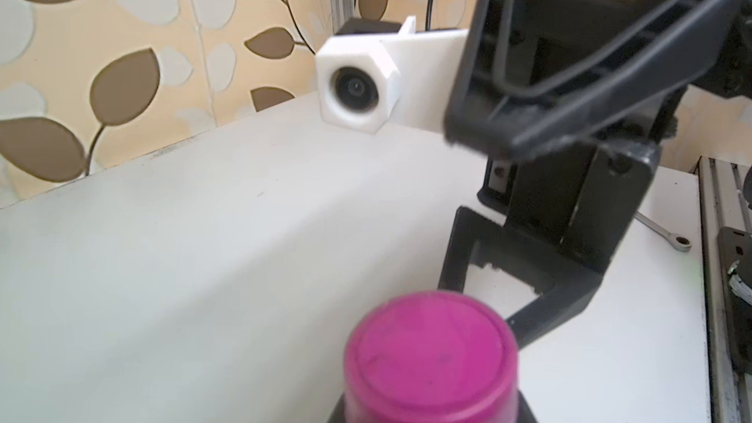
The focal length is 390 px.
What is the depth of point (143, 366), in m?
0.28
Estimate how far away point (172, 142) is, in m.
0.60
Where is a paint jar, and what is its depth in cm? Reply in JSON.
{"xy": [432, 384], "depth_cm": 6.9}
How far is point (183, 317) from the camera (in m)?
0.32
